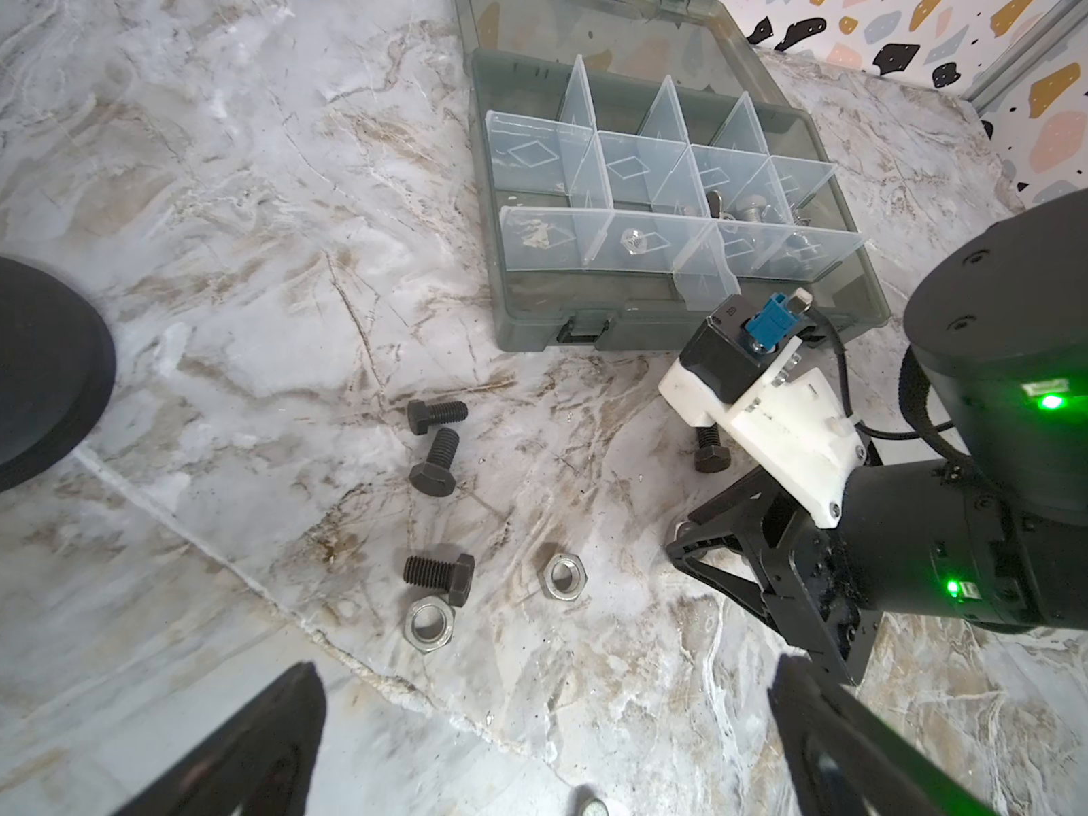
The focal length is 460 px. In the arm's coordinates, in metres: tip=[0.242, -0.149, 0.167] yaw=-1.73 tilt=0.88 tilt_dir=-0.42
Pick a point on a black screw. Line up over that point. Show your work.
Black screw: at (430, 573)
Where the gripper would land: (461, 643)
Offset right in the image ≈ -0.019 m
Offset up in the image ≈ 0.030 m
Image right, in the arm's axes = (cos(yaw), sin(yaw)) = (cos(-1.73), sin(-1.73)) = (-0.159, -0.987)
Image up, in the arm's axes = (-sin(yaw), cos(yaw)) = (0.987, -0.159)
Move = offset right × image right + offset up × image up = -0.019 × (-0.159, -0.987) + 0.030 × (0.987, -0.159) = (0.033, 0.014) m
New position = tip + move = (0.242, -0.149) + (0.033, 0.014) = (0.275, -0.135) m
Distance to move = √(0.033² + 0.014²) = 0.036 m
Lined up before the move (within 0.02 m)? 0.036 ≥ 0.02, so no
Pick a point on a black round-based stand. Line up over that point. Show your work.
Black round-based stand: at (8, 344)
Where the gripper would land: (461, 643)
Offset right in the image ≈ -0.215 m
Offset up in the image ≈ 0.122 m
Image right, in the arm's axes = (cos(yaw), sin(yaw)) = (cos(-1.73), sin(-1.73)) = (-0.159, -0.987)
Image up, in the arm's axes = (-sin(yaw), cos(yaw)) = (0.987, -0.159)
Move = offset right × image right + offset up × image up = -0.215 × (-0.159, -0.987) + 0.122 × (0.987, -0.159) = (0.155, 0.193) m
New position = tip + move = (0.242, -0.149) + (0.155, 0.193) = (0.397, 0.044) m
Distance to move = √(0.155² + 0.193²) = 0.248 m
Lined up before the move (within 0.02 m)? 0.248 ≥ 0.02, so no
